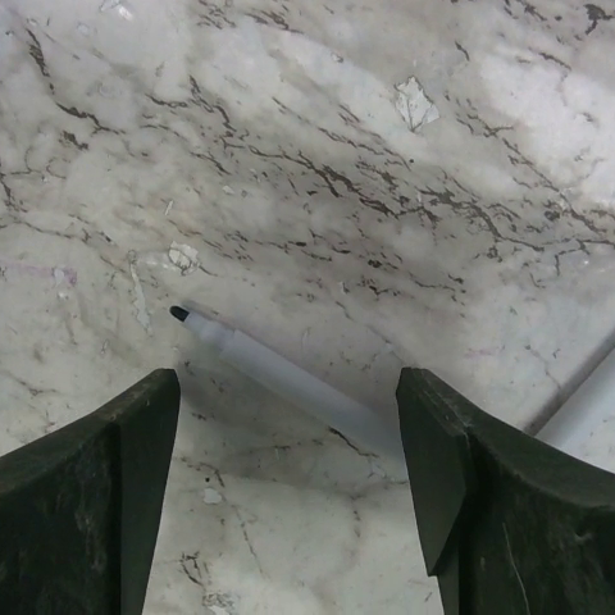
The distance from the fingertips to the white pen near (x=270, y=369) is 7 millimetres.
